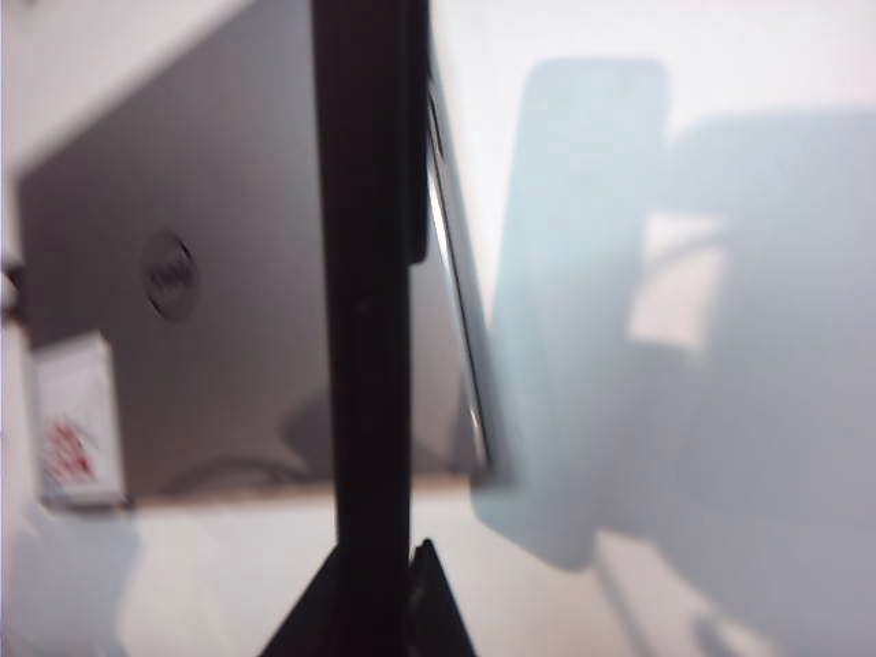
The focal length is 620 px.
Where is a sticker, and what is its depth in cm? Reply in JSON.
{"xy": [80, 448], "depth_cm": 36.3}
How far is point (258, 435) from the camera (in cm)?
28.1
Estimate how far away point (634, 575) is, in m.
0.207
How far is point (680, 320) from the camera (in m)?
0.197
